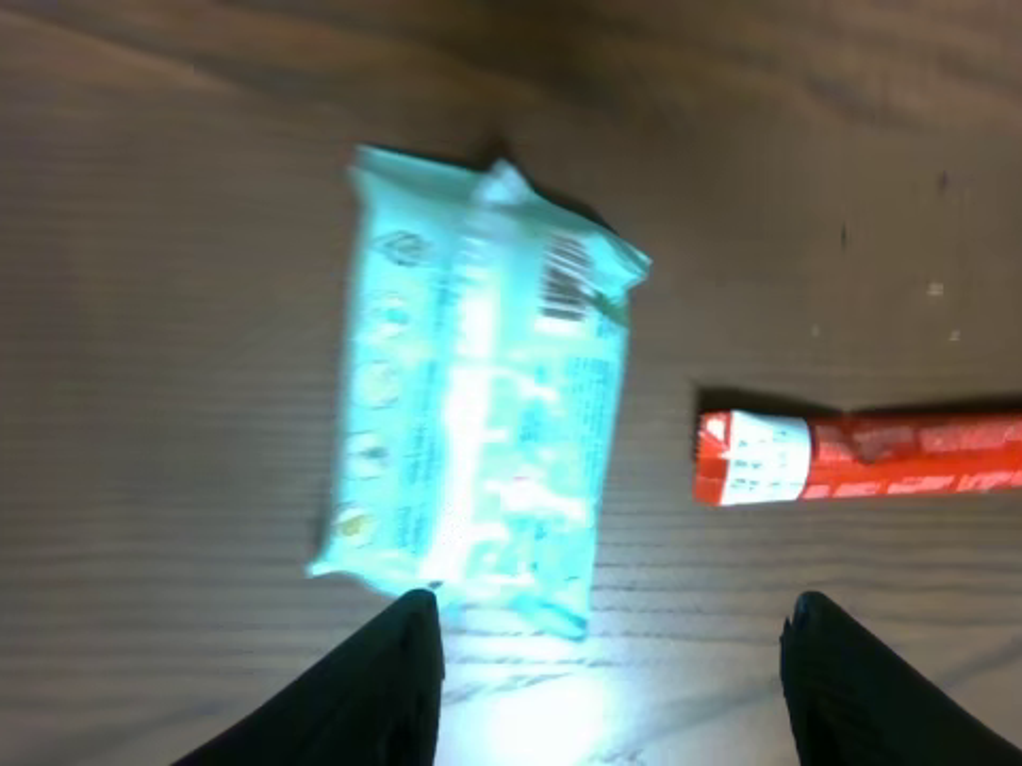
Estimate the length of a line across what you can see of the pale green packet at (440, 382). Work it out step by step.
Actual size ≈ 7.6 cm
Opposite edges: (342, 365), (615, 412)
Size in pixels = √((615 − 342)² + (412 − 365)²) = 277 px
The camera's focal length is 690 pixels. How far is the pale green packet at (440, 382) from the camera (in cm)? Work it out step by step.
Depth = focal length × actual size ÷ size in pixels = 690 × 7.6 ÷ 277 = 18.9 cm
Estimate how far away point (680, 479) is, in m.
0.226
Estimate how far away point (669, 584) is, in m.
0.232
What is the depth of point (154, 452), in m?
0.197
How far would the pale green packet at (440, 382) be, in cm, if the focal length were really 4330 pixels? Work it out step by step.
Depth = focal length × actual size ÷ size in pixels = 4330 × 7.6 ÷ 277 = 118.8 cm
